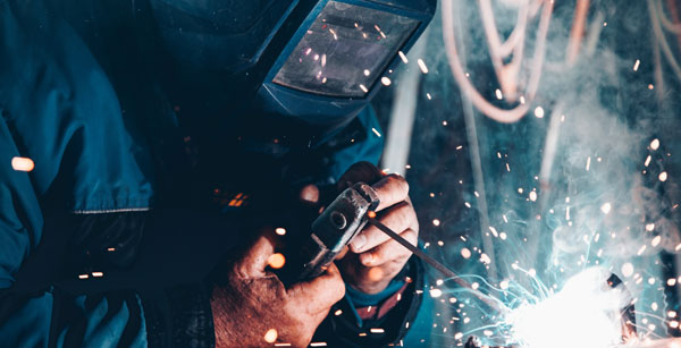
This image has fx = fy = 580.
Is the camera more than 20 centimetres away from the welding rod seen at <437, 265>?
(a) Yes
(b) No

(a)

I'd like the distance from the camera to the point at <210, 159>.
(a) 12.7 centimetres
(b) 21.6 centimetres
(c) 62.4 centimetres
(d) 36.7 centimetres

(c)

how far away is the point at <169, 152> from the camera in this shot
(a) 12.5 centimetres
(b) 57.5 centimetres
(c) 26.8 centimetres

(b)

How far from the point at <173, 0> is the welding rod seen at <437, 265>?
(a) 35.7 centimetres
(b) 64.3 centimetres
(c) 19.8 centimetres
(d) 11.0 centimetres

(a)

